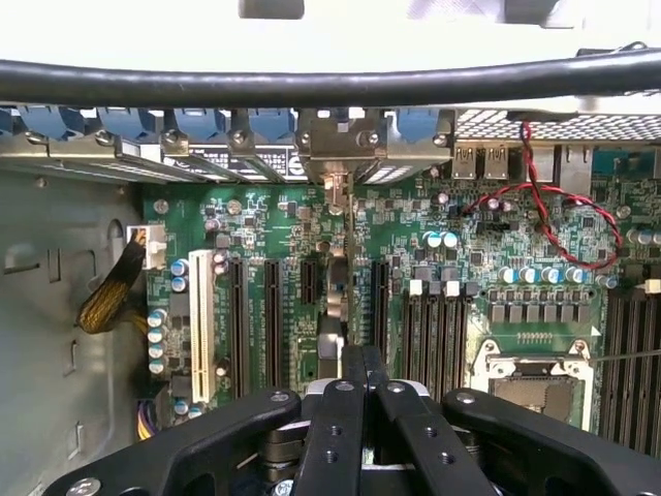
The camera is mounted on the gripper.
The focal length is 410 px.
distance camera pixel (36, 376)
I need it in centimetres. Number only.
15.9
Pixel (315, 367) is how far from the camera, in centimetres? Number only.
24.4
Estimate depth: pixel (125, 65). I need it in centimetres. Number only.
7.9
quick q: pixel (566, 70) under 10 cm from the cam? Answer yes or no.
yes
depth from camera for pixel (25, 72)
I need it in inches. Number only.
3.0
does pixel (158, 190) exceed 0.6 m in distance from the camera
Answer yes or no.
no
